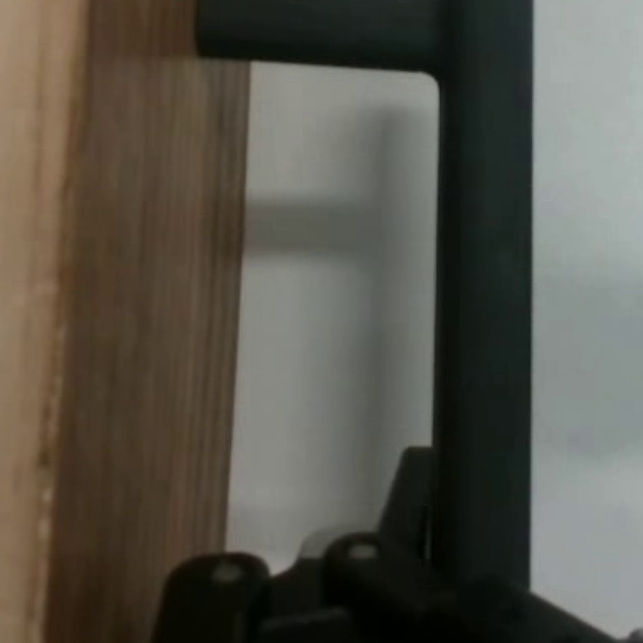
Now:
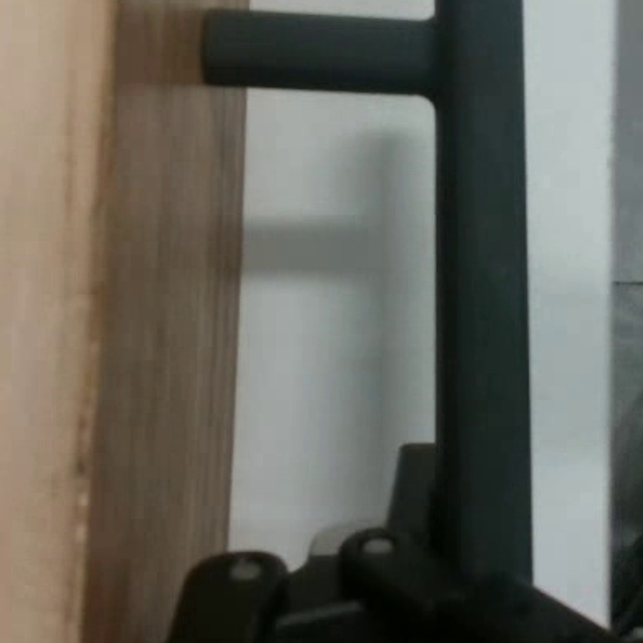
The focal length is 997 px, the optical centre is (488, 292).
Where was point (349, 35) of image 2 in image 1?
moved
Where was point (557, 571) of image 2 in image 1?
out of view
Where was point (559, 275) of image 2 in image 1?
out of view
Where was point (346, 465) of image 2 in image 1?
out of view
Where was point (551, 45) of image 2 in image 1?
out of view
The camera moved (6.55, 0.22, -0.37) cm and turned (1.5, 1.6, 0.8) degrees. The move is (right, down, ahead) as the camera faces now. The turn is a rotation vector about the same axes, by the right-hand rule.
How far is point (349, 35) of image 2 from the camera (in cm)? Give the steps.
In image 1: it moved, so can't triangulate
Depth by eye ≈ 15.3 cm
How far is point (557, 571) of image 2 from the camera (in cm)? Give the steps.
In image 1: out of view, so can't triangulate
Depth by eye ≈ 23.9 cm
